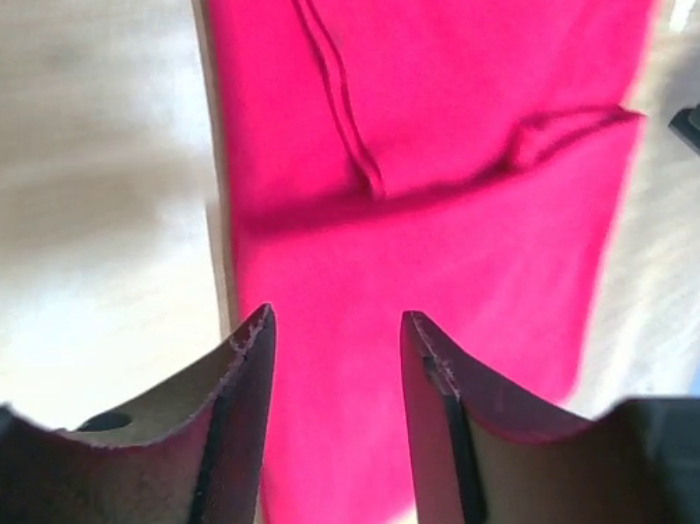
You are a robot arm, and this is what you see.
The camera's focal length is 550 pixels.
The spot at (489, 243) and the spot at (242, 471): which is further from the camera?
A) the spot at (489, 243) B) the spot at (242, 471)
A)
Need the closer of the spot at (291, 73) and the spot at (363, 481) to the camera.
A) the spot at (291, 73) B) the spot at (363, 481)
A)
the spot at (280, 292) further than 3.5 inches from cam
A) No B) Yes
B)
